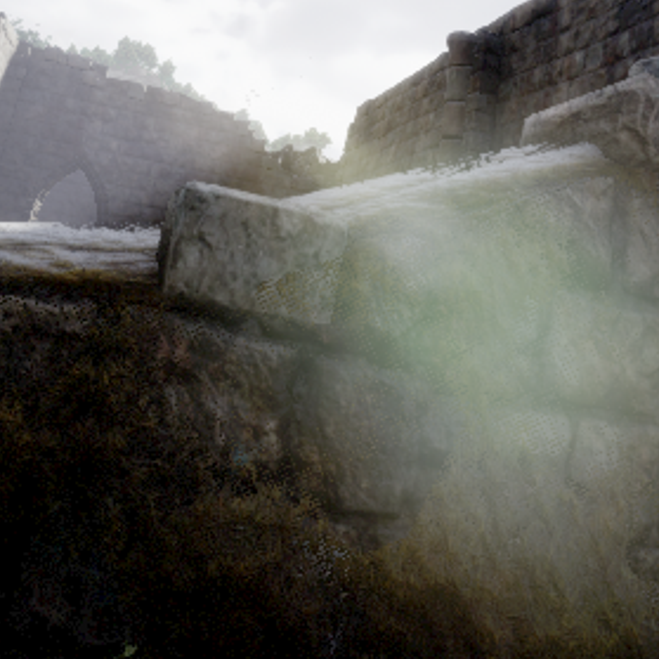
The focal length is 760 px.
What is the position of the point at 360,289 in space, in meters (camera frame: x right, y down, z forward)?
(0.10, -0.13, 2.41)

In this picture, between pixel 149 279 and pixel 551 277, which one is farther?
pixel 551 277

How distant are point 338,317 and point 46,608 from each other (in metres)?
1.10

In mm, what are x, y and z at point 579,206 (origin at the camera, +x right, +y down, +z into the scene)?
(911, -446, 2663)

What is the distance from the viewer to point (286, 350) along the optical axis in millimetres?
2377

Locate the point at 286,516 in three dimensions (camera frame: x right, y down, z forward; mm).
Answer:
(-118, 532, 2377)

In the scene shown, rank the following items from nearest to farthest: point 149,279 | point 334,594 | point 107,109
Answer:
point 149,279
point 334,594
point 107,109

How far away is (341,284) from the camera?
94.3 inches

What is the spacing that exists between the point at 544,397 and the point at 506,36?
37.4 ft

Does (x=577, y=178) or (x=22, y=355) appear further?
(x=577, y=178)

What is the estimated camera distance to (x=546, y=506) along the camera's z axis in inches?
104

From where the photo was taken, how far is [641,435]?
278cm

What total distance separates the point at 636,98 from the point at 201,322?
178 cm

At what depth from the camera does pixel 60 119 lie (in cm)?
2025

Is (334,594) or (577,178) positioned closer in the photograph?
(334,594)

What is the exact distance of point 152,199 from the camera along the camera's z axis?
21195 mm

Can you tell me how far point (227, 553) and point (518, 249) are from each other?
132 centimetres

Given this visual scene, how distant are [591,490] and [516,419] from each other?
0.38m

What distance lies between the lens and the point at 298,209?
2362 mm

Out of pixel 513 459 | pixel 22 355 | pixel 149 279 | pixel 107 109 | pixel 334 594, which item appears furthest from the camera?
pixel 107 109

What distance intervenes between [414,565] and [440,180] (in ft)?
4.27

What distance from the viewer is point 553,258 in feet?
8.58

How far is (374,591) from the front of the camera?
2477mm
